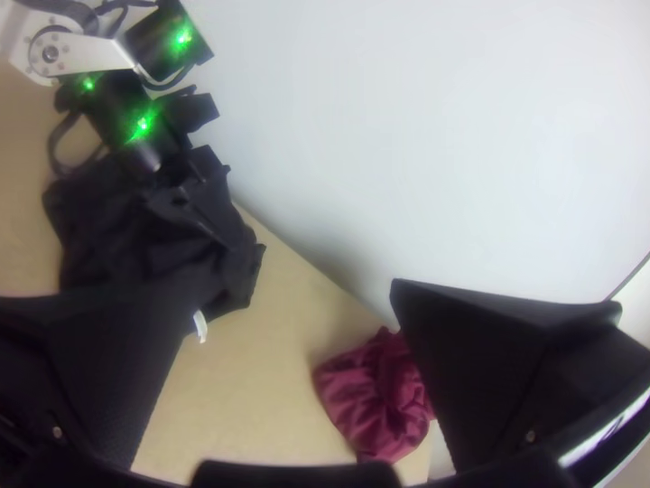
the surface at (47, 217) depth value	27.8cm
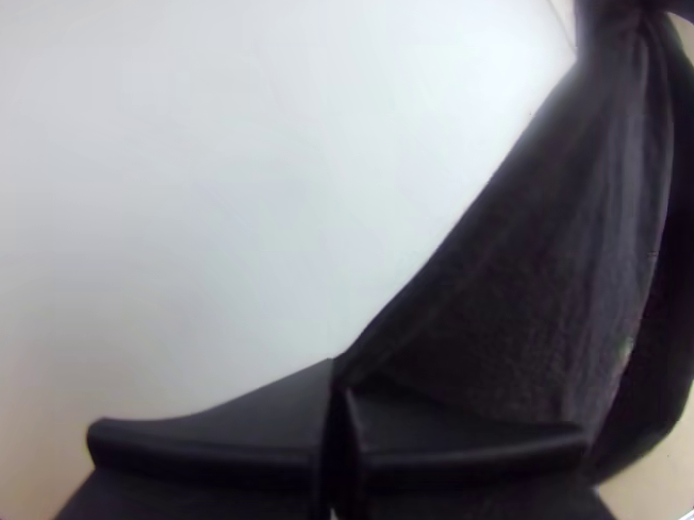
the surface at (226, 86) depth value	44.7cm
